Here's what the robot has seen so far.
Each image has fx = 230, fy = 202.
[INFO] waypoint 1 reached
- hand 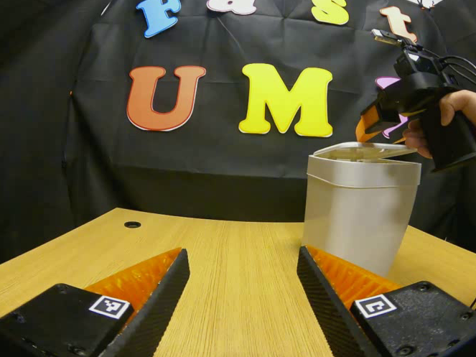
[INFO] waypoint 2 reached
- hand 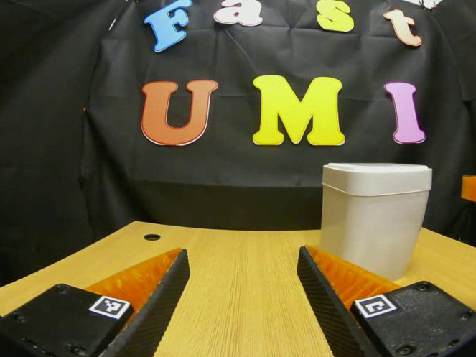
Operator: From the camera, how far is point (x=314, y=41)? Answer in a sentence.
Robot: The estimated depth of point (x=314, y=41) from the camera is 0.808 meters.
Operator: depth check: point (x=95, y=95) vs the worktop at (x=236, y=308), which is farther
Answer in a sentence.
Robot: Between point (x=95, y=95) and the worktop at (x=236, y=308), the more distant from the lens is point (x=95, y=95).
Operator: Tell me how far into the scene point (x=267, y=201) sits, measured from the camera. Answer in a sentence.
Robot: Point (x=267, y=201) appears at a camera distance of 0.817 meters.
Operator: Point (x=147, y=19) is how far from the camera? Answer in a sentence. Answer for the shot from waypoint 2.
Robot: The estimated depth of point (x=147, y=19) from the camera is 0.799 meters.
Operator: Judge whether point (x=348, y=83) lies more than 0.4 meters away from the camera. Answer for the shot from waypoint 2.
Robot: yes
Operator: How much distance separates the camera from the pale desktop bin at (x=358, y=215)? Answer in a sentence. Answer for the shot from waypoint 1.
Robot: From where the picture was taken, the pale desktop bin at (x=358, y=215) is about 0.343 meters away.
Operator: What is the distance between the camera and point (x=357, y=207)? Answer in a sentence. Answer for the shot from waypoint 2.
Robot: The z-distance from the camera to point (x=357, y=207) is 0.351 meters.
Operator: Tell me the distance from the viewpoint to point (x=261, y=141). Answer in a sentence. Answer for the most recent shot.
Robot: Point (x=261, y=141) is at a depth of 0.827 meters.
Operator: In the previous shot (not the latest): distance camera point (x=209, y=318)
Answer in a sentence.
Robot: Point (x=209, y=318) appears at a camera distance of 0.310 meters.
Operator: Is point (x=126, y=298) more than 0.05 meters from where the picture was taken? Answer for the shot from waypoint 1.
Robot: yes
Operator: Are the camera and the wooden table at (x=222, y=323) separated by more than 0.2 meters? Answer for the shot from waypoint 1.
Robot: yes
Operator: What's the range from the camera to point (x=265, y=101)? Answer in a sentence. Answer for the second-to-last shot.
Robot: The photo places point (x=265, y=101) at a depth of 0.801 meters.
